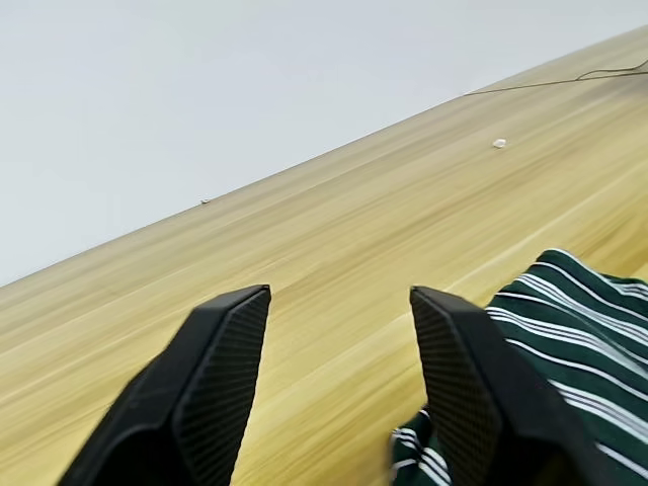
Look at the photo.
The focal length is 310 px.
From where this photo was taken, how far away is point (632,124)? Use a full sentence. Answer: Looking through the camera, point (632,124) is about 43.0 cm away.
Q: distance between point (632,124) and point (370,244)? Use a full sentence. Answer: As the crow flies, point (632,124) to point (370,244) is 43.1 cm.
Let me check the distance from point (106,142) to point (254,356). Use a full sentence. Answer: The actual distance between point (106,142) and point (254,356) is close to 68.4 cm.
Please report the distance between the lens and point (167,302). Use a full sentence. Answer: Judging by eye, point (167,302) is 36.3 cm from the camera.
distance camera point (254,356)
Use a full sentence. Answer: From where the picture was taken, point (254,356) is about 8.6 cm away.
Work out how far point (300,263) is from the camera's viewpoint. Use a full sentence. Answer: The distance between the lens and point (300,263) is 36.0 cm.
